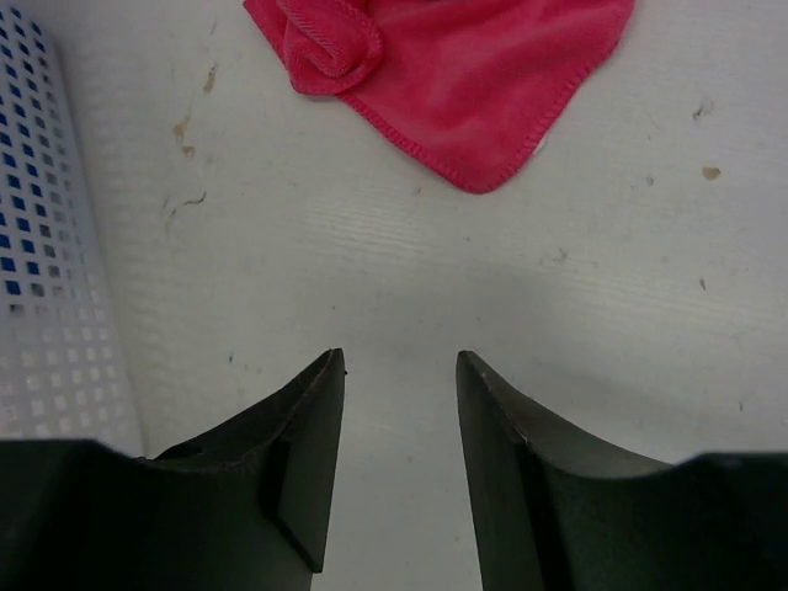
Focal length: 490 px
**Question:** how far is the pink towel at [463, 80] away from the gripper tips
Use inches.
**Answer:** Roughly 5.6 inches

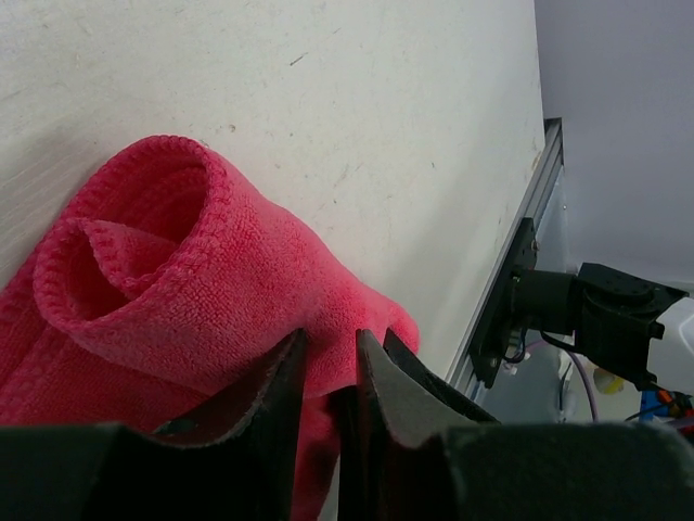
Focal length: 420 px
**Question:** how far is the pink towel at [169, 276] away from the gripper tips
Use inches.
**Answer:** Roughly 2.7 inches

